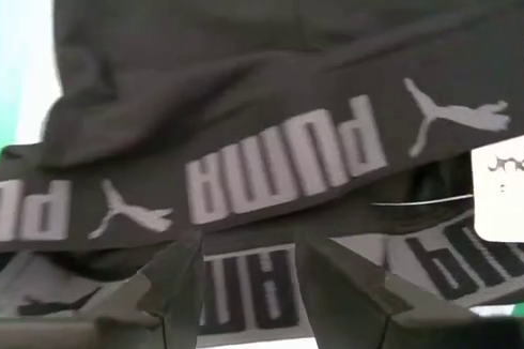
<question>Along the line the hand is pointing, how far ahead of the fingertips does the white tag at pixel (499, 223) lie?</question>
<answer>0.8 centimeters</answer>
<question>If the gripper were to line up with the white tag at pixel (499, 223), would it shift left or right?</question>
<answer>right</answer>
